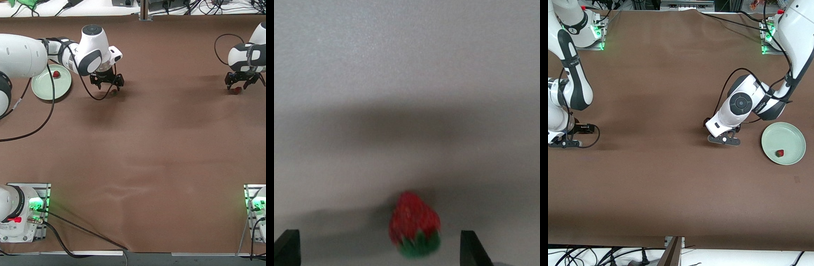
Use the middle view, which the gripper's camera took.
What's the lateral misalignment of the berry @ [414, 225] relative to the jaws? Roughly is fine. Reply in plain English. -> Looks like 0.02 meters right.
